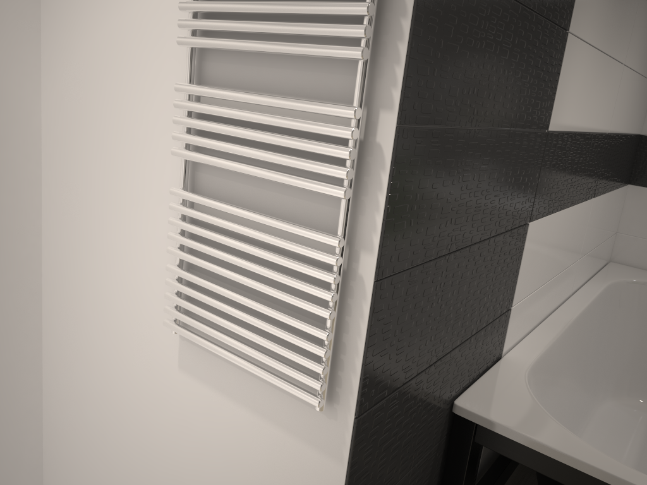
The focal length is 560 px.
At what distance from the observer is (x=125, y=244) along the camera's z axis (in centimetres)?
147

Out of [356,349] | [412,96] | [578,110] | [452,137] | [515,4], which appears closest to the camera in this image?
[412,96]

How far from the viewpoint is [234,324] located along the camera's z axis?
3.89ft

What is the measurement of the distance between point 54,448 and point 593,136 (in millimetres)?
2231

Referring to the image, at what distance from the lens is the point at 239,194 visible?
119 centimetres

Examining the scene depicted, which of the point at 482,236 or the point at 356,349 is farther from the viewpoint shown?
the point at 482,236

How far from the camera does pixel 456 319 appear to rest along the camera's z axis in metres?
1.39

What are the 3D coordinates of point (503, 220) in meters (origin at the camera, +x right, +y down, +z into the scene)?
(0.49, -0.01, 1.51)

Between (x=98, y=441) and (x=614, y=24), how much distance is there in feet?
7.26

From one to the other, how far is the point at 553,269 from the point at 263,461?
1.39 m

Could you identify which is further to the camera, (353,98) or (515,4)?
(515,4)

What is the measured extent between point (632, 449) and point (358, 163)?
7.56 feet

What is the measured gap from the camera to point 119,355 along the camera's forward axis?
155 cm

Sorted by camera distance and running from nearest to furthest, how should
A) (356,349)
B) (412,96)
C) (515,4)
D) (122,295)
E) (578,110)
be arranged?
1. (412,96)
2. (356,349)
3. (515,4)
4. (122,295)
5. (578,110)

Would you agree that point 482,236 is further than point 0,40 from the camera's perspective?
No

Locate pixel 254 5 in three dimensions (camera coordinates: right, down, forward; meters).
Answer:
(-0.13, -0.41, 1.04)

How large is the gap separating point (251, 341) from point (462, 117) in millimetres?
656

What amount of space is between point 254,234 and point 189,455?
670mm

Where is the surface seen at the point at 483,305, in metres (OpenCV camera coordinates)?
(0.44, 0.22, 1.54)

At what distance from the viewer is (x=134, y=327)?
1.49 metres

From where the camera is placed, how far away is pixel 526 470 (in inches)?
92.6

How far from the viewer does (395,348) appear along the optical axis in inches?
45.0

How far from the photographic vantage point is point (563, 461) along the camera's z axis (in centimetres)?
134
